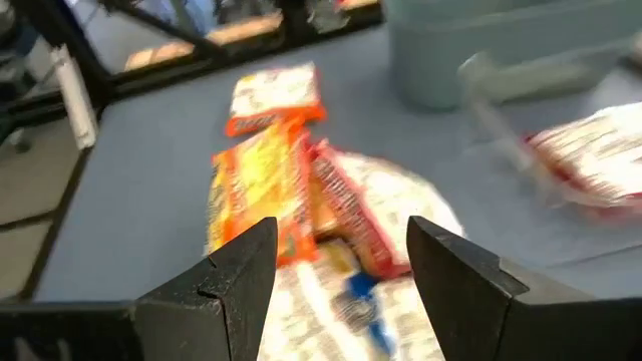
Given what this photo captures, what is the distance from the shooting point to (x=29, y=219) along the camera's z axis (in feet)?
1.332

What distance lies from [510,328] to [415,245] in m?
0.040

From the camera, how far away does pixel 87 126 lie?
49.6cm

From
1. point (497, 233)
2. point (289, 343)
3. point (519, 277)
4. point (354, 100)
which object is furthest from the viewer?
point (354, 100)

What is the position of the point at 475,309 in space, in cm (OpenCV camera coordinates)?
(3.4, 2.8, 7.0)

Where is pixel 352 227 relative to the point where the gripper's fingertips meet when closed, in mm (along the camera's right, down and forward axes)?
(14, 16, 131)

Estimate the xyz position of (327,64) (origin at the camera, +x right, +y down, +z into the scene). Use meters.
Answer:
(0.014, -0.184, 0.524)

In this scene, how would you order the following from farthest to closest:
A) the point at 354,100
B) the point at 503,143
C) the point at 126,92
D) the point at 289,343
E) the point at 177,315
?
the point at 126,92
the point at 354,100
the point at 503,143
the point at 289,343
the point at 177,315

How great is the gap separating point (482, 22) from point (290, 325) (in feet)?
1.010

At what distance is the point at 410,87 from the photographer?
0.392m

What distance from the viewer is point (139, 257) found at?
13.38 inches

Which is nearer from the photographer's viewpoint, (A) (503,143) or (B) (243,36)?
(A) (503,143)

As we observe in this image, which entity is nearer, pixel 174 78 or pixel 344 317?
pixel 344 317

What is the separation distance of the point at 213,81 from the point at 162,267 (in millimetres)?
340

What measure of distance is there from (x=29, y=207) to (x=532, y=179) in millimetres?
596

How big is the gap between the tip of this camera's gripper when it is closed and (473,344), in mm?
48

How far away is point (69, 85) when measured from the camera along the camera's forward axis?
0.486m

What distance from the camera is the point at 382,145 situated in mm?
386

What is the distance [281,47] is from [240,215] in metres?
0.404

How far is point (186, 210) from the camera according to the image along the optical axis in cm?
37.2

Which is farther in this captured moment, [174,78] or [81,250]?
[174,78]

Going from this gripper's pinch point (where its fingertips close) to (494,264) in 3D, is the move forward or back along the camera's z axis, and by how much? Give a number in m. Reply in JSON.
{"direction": "back", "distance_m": 0.036}

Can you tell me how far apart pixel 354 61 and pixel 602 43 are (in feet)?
0.990

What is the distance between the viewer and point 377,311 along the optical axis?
8.57 inches

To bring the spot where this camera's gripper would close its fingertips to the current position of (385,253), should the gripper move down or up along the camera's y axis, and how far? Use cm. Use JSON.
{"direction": "down", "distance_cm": 3.0}

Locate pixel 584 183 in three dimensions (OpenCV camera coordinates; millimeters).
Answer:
(225, 3, 275)

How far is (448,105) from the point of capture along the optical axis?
392 millimetres
